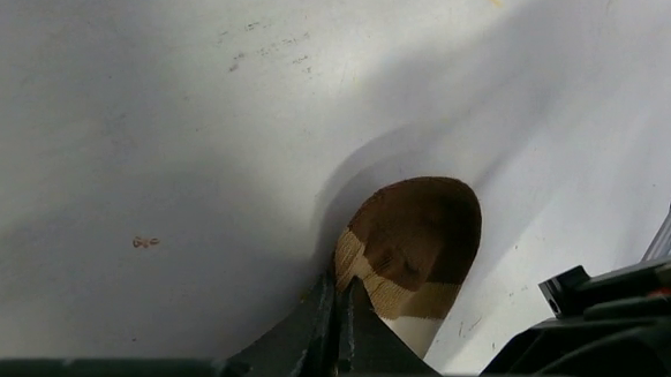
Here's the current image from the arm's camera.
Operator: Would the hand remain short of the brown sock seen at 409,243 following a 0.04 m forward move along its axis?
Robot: no
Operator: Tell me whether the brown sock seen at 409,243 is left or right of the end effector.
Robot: right
